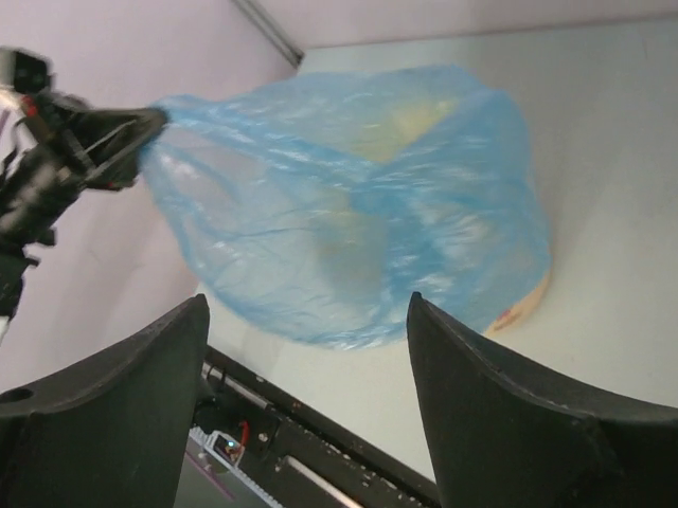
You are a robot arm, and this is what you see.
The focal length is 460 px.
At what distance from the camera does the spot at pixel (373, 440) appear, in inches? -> Approx. 25.9 inches
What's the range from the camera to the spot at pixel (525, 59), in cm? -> Approx. 74.6 centimeters
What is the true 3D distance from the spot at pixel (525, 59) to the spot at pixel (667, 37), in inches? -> Approx. 7.1 inches
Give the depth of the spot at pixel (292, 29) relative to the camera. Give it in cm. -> Approx. 102.1 centimeters
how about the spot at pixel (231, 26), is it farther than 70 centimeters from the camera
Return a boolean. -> True
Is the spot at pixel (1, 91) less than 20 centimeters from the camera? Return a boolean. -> False
